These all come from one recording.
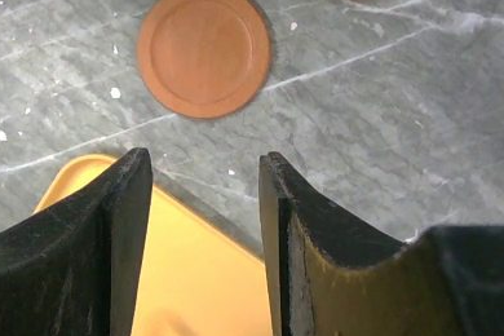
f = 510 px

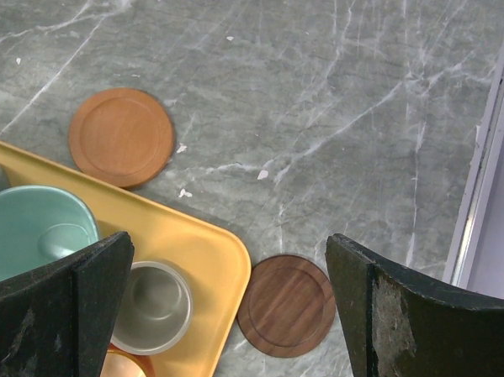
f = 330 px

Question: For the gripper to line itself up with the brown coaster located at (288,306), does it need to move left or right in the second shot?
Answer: right

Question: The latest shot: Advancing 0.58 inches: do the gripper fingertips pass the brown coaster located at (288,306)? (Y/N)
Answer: N

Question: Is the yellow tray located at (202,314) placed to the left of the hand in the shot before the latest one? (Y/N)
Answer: Y

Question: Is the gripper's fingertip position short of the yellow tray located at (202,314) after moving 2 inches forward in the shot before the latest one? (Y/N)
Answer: N

